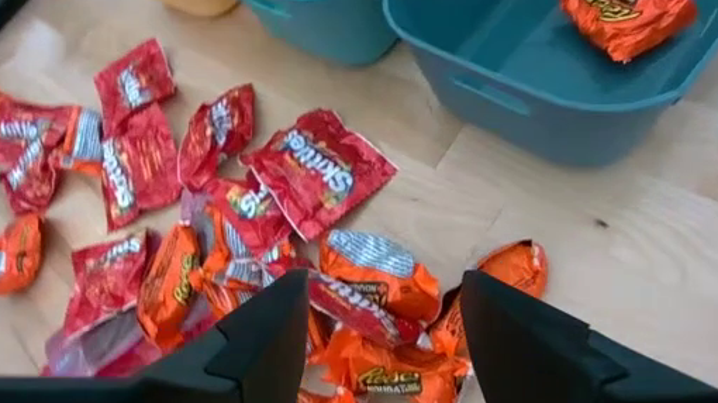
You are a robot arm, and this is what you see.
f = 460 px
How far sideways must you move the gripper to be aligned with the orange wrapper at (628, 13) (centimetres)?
Right 14.3cm.
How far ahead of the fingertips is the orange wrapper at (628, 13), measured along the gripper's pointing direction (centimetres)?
~16.9cm.
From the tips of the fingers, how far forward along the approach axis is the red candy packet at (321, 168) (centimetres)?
~17.3cm.
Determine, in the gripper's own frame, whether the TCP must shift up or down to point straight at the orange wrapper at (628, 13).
Up.
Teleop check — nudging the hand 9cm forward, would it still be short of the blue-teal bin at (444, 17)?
Yes.
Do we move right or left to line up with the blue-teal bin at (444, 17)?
Right.
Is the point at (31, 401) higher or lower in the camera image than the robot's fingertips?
Lower.
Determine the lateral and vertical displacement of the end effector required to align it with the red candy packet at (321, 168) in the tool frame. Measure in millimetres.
Left 25mm; down 22mm.
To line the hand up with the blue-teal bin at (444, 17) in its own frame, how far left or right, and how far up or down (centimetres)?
Right 4.8cm; up 6.5cm.
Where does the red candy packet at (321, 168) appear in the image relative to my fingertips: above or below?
Above.
